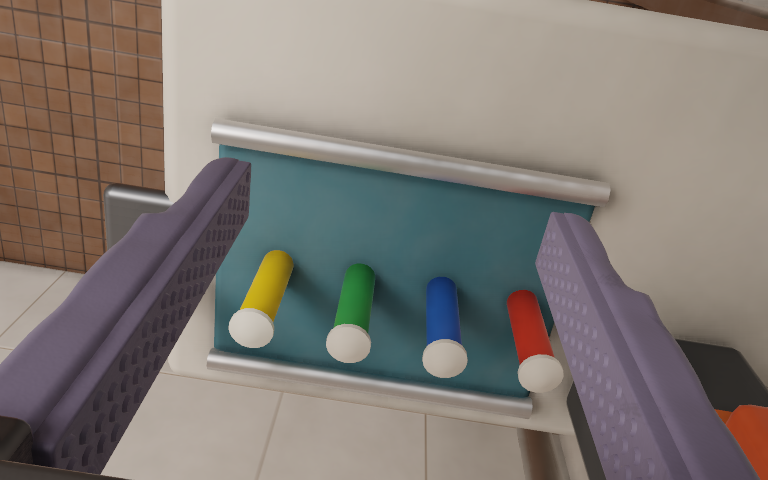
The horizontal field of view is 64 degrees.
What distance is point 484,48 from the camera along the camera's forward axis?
436 millimetres

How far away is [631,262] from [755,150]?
123mm

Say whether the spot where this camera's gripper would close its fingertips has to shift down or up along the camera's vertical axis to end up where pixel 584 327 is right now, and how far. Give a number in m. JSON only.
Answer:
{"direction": "down", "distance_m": 0.025}

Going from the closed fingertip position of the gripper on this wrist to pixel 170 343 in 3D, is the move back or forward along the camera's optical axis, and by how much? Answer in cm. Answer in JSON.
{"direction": "back", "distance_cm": 5.2}

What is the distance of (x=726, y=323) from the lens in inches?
20.96

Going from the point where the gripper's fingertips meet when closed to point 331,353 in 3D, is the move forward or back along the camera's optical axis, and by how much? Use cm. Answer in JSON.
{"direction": "forward", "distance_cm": 27.1}

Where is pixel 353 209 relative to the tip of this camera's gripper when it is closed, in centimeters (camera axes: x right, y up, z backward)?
(-2.8, 1.7, -32.2)

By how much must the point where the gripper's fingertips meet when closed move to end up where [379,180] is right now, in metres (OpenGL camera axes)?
(-0.007, 0.039, -0.309)

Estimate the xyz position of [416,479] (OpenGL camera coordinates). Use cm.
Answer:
(5.9, -43.7, -111.4)

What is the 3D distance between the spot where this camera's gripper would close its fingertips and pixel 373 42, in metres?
0.302

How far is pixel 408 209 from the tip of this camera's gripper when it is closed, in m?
0.320

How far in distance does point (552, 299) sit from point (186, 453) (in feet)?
3.538

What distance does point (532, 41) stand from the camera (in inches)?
17.00

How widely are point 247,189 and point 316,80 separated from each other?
31.1 cm

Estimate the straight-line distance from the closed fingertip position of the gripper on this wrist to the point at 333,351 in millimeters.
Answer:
284

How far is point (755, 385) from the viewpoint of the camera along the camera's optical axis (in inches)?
19.24

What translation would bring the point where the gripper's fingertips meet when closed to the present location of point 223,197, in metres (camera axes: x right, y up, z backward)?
(-0.041, 0.003, 0.026)

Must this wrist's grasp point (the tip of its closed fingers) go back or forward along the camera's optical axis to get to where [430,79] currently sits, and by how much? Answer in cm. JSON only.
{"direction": "forward", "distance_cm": 28.0}

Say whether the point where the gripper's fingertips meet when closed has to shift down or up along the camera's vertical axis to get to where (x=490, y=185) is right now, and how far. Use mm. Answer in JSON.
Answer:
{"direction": "up", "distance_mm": 34}

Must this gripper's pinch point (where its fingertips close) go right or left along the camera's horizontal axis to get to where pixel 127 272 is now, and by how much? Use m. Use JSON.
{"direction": "left", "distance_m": 0.049}
